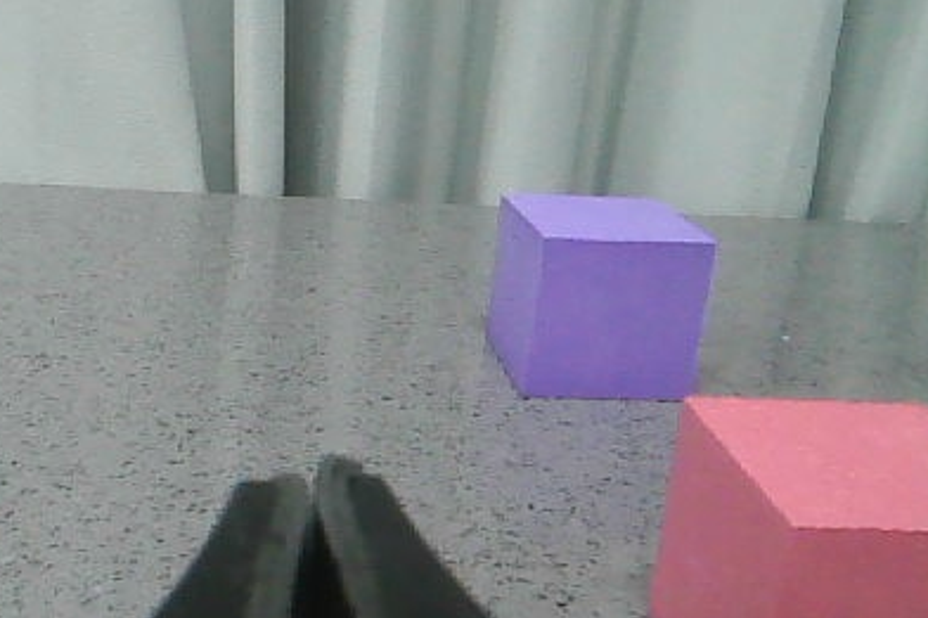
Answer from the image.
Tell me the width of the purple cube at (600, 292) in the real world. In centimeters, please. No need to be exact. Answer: 8 centimeters
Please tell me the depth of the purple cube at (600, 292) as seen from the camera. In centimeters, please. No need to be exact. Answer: 40 centimeters
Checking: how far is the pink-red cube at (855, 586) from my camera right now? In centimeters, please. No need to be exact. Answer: 22 centimeters
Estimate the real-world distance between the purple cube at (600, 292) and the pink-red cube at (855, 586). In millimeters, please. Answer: 186 millimeters
